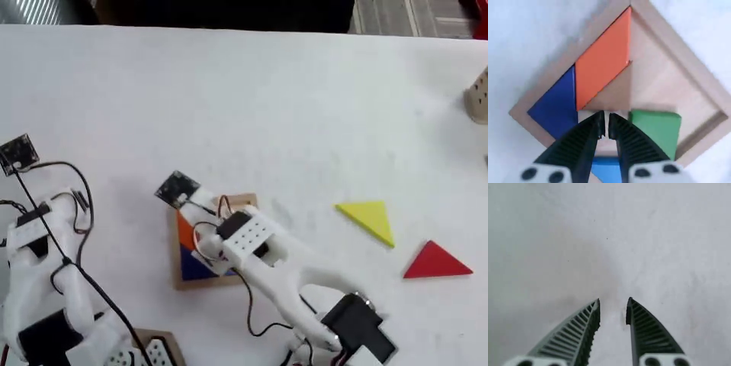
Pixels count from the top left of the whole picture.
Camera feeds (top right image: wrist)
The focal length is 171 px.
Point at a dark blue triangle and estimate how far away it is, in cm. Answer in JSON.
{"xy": [556, 108], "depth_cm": 12.3}
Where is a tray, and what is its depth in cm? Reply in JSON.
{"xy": [685, 55], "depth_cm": 11.6}
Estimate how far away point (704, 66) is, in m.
0.118
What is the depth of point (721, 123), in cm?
12.8
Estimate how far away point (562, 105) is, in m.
0.122
